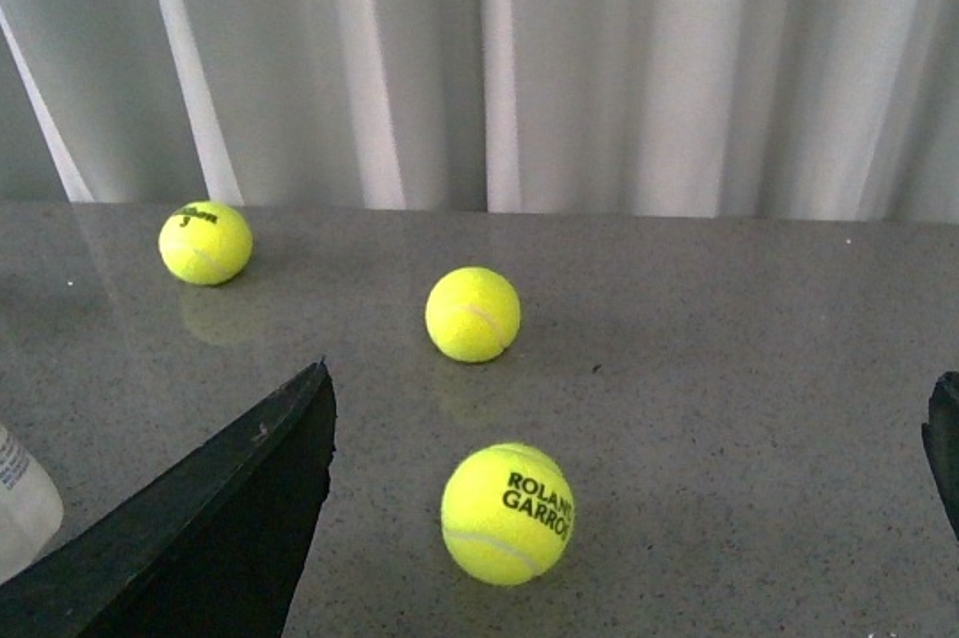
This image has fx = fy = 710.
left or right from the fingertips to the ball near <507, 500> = left
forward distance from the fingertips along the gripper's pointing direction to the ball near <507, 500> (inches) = 6
